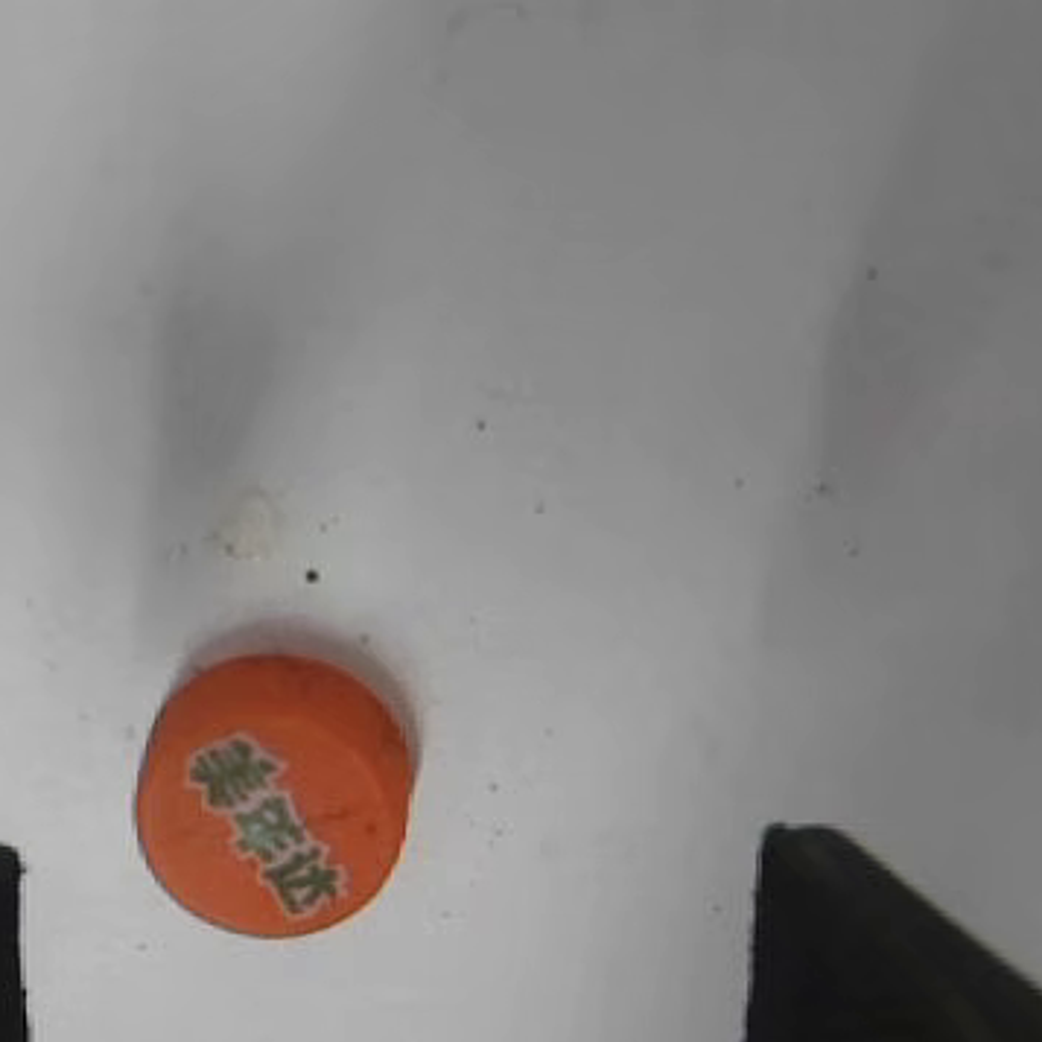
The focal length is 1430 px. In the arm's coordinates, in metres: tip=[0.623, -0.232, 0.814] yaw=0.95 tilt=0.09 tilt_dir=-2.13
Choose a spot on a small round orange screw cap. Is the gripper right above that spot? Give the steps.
Small round orange screw cap: at (272, 795)
Going straight down, the gripper lands at: (408, 808)
Gap right in the picture ≈ -0.013 m
Gap up in the picture ≈ 0.003 m
Picture right, in the arm's axes = (cos(yaw), sin(yaw)) = (cos(0.95), sin(0.95)) = (0.582, 0.813)
Picture up, in the arm's axes = (-sin(yaw), cos(yaw)) = (-0.813, 0.582)
Move = gap right * picture right + gap up * picture up = -0.013 * (0.582, 0.813) + 0.003 * (-0.813, 0.582) = (-0.010, -0.009) m
New position = tip + move = (0.623, -0.232) + (-0.010, -0.009) = (0.613, -0.241) m
Distance to move = sqrt((-0.010)^2 + (-0.009)^2) = 0.013 m
Lined up (within 0.02 m)? 0.013 < 0.02, so yes
